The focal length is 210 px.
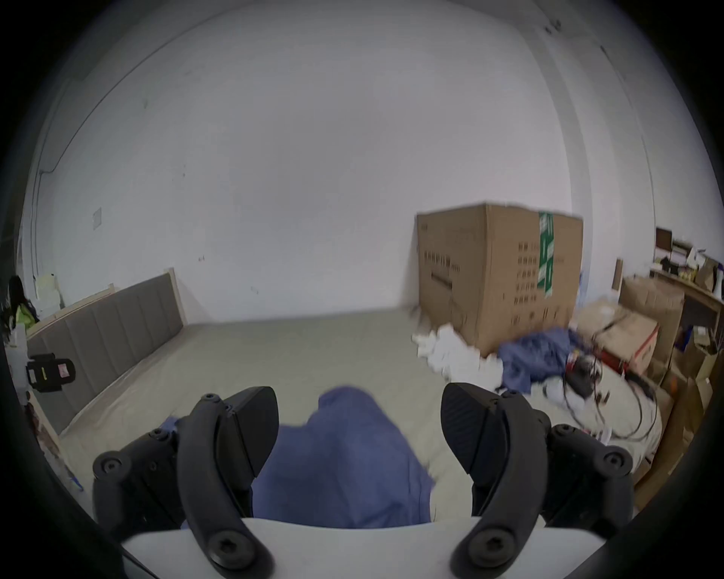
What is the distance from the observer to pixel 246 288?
111.0 cm

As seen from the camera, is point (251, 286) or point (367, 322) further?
point (251, 286)

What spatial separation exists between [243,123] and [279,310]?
1.12 meters

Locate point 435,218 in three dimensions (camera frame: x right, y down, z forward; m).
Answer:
(0.310, -0.305, 0.843)

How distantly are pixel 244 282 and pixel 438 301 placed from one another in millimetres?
1021

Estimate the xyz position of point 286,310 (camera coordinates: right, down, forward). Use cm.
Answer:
(-42.6, 11.2, 115.5)

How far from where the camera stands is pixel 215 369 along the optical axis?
0.65 metres

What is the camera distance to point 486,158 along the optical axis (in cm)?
98.6

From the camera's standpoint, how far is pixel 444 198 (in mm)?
1055

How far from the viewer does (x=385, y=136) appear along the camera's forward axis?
0.94 meters

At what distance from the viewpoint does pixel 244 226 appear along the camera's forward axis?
102.1 centimetres

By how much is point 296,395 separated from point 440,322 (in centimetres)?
65.2

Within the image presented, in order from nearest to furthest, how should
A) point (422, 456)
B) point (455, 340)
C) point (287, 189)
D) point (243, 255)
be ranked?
point (422, 456)
point (455, 340)
point (287, 189)
point (243, 255)

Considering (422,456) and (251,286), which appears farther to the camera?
(251,286)

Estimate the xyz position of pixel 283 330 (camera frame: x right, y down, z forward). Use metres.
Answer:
(-0.384, 0.196, 0.985)

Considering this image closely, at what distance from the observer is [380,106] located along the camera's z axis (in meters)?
0.89

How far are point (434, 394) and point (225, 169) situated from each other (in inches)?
55.85

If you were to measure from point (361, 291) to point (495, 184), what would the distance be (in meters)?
1.04

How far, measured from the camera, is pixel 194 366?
0.65 meters

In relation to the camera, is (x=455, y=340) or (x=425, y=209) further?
(x=425, y=209)

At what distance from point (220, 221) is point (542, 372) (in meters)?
1.58

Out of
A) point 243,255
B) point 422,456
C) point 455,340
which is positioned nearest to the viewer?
point 422,456

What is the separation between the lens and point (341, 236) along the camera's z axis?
107.7cm
